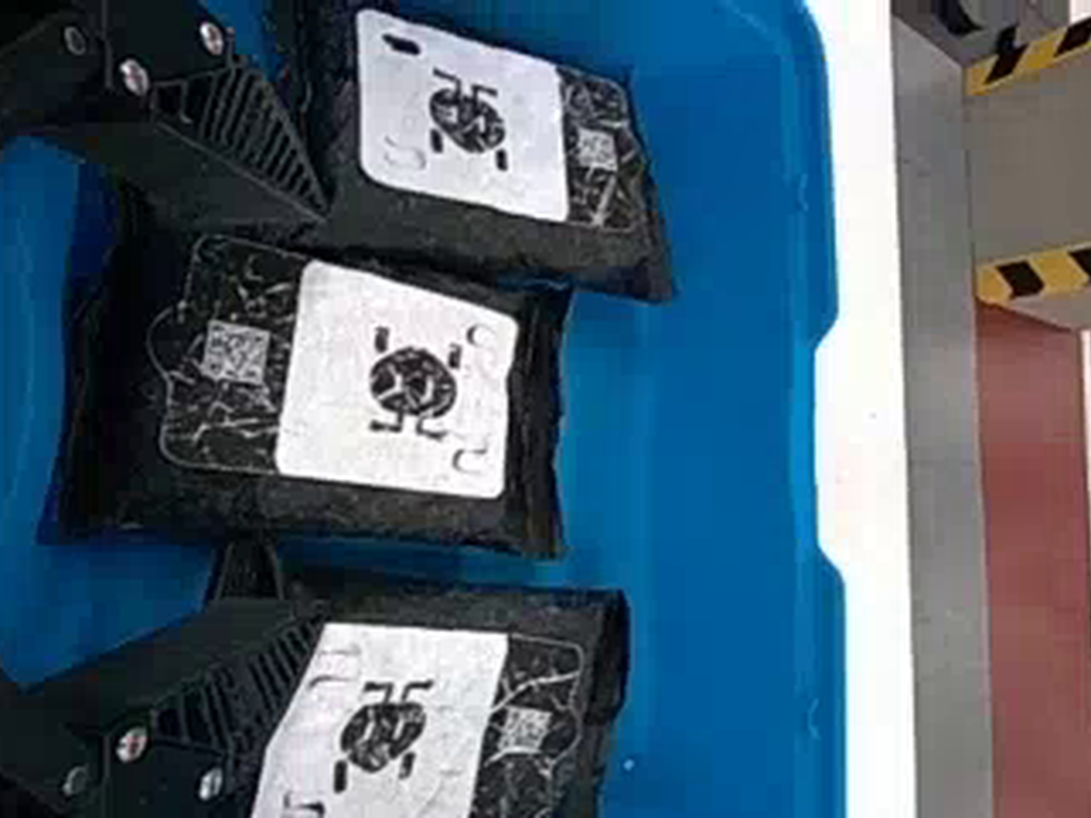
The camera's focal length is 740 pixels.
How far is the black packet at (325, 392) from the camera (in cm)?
20.6
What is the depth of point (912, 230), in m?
1.96
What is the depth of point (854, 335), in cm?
41.1
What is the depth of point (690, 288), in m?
0.29
